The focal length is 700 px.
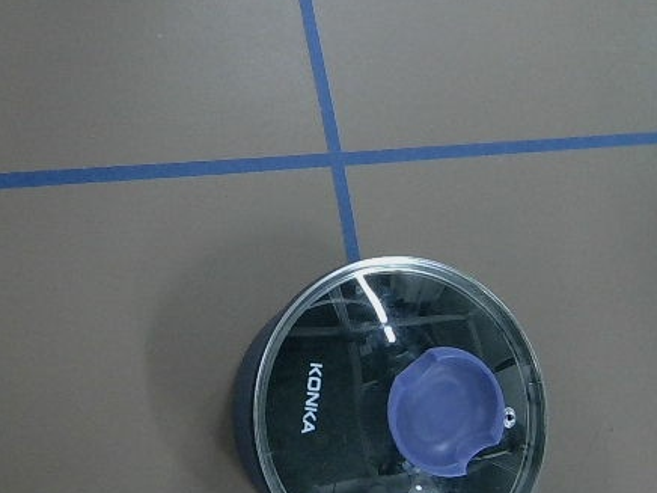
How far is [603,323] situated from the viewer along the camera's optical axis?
0.544 m

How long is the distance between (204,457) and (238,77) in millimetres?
258

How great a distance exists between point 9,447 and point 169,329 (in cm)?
11.4

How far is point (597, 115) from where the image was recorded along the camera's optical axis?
23.10 inches

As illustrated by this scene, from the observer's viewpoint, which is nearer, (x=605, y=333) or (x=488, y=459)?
(x=488, y=459)

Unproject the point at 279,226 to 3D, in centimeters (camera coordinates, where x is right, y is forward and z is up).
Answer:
(-3.4, 47.8, 1.3)

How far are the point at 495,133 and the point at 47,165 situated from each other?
1.077ft

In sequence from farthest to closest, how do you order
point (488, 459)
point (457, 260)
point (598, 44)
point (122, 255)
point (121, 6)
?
1. point (598, 44)
2. point (457, 260)
3. point (121, 6)
4. point (122, 255)
5. point (488, 459)

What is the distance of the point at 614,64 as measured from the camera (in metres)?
0.604

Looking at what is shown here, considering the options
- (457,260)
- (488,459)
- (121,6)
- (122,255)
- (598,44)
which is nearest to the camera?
(488,459)

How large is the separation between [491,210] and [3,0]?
369 millimetres

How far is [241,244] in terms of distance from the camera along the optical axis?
0.467 meters

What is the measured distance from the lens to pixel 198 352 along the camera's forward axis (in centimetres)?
44.2

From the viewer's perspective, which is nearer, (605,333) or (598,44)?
(605,333)

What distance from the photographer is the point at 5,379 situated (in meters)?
0.402

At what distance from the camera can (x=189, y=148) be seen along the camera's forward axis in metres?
0.469

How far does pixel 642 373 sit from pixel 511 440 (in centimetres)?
19.4

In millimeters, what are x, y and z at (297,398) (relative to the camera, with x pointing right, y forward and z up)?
(-16, 369, -81)

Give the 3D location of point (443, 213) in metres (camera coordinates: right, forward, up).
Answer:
(0.085, 0.522, 0.024)

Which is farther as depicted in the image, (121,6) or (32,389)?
(121,6)

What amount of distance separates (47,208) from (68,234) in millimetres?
20

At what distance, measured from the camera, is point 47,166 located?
0.437 meters

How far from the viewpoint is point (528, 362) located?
41.6 cm
